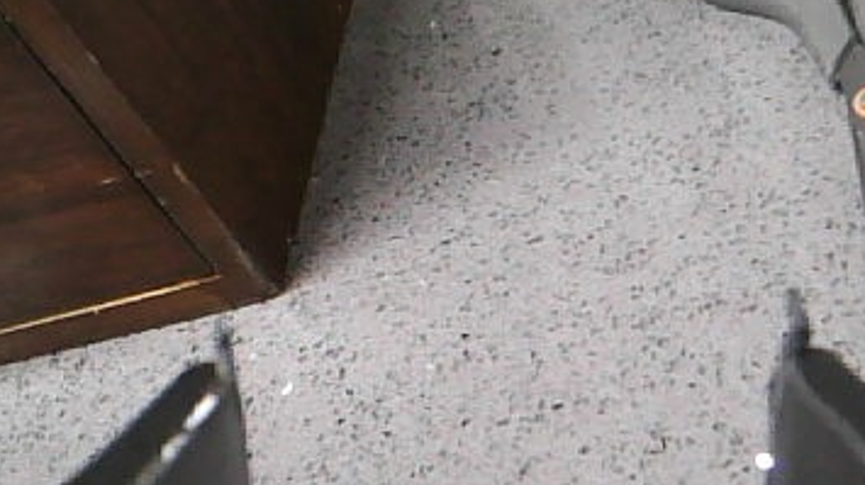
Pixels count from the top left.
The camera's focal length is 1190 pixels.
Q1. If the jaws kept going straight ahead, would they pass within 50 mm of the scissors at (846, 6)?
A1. no

